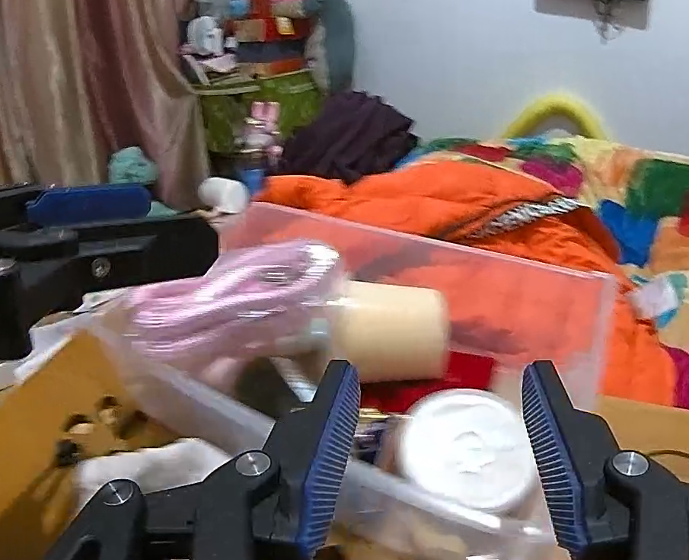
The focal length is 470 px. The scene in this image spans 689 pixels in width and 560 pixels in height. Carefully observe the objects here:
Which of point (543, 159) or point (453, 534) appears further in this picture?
point (543, 159)

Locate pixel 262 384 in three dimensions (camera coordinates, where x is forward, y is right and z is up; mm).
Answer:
(238, -44, -54)

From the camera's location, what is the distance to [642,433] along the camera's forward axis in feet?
0.747

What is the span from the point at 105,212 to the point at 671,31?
1737 millimetres

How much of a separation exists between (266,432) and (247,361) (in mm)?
63

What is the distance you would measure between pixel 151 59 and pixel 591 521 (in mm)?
2119

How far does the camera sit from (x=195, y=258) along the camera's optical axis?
0.136 metres

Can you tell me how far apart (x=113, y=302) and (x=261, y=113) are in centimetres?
106.7

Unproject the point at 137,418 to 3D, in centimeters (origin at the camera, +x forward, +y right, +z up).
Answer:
(28.2, -14.0, -9.1)

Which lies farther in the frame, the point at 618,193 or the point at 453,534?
the point at 618,193

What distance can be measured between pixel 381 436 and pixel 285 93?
67.62 inches

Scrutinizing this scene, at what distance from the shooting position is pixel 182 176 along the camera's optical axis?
1986 mm

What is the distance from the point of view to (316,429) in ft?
0.311

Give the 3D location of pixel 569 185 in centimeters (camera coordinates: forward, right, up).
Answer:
(85.4, 44.6, 19.0)

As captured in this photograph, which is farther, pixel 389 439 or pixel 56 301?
pixel 389 439

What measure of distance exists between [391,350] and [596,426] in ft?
0.527

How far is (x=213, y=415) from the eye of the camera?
0.642ft

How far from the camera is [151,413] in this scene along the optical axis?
27.6 centimetres

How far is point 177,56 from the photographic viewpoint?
1.815 metres

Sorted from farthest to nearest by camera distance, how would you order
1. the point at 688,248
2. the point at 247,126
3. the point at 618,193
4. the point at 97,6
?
the point at 97,6, the point at 247,126, the point at 618,193, the point at 688,248

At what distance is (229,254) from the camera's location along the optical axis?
27.2 cm

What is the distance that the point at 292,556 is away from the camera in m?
0.069

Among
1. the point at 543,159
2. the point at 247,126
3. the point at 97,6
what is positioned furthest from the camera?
the point at 97,6
